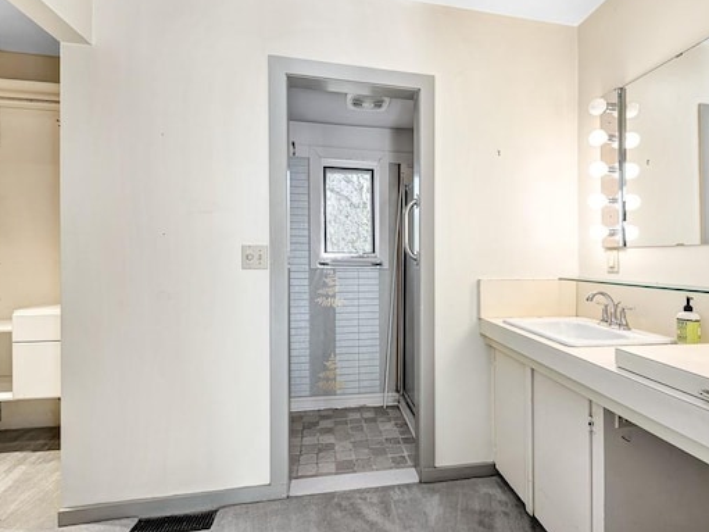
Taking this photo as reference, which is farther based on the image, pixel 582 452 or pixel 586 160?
pixel 586 160

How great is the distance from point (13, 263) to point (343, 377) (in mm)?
2306

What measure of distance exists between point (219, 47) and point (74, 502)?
2115 mm

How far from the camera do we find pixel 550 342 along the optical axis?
145 cm

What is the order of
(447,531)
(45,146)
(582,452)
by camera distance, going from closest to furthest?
1. (582,452)
2. (447,531)
3. (45,146)

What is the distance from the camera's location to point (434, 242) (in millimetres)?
2031

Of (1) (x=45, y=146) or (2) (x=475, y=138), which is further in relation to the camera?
(1) (x=45, y=146)

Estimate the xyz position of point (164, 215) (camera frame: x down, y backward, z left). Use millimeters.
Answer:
(-229, -1871, 849)

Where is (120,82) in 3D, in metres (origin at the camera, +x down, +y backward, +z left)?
(-0.81, -1.83, 1.03)

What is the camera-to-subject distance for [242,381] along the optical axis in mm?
1930

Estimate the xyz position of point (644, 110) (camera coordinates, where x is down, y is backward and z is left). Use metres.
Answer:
(-0.71, -1.68, -1.33)

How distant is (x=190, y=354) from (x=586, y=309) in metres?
1.97

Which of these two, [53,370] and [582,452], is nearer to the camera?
[582,452]

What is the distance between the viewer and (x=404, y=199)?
10.5 ft

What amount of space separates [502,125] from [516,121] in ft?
0.29

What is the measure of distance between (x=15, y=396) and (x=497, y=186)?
9.02 ft

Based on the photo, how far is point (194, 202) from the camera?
6.17ft

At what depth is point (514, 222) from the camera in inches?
81.9

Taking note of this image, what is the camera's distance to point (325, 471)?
2.20 m

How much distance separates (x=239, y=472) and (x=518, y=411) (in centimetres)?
133

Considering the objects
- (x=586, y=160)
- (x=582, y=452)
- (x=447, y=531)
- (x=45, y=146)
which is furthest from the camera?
(x=45, y=146)

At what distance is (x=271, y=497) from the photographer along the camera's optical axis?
1951 mm

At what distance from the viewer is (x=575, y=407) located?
136 centimetres
